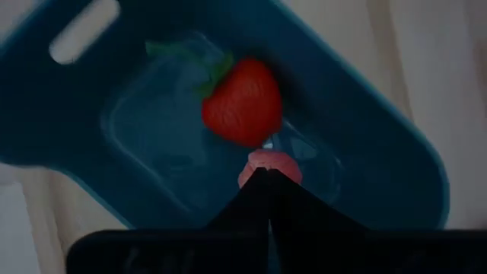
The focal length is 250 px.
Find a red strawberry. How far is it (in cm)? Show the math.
Location: (242, 106)
Opposite edges: (221, 135), (273, 79)
Apparent span = sqrt((273 - 221)^2 + (135 - 79)^2) = 76 px
Actual span: about 3.7 cm
Depth = focal length * actual span / apparent span = 250 * 3.7 / 76 = 12.2 cm
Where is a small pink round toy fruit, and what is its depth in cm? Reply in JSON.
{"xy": [269, 159], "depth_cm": 12.3}
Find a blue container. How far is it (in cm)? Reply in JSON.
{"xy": [100, 119], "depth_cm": 13.5}
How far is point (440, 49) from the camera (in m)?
0.15
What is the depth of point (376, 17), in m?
0.15
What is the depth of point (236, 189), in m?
0.14
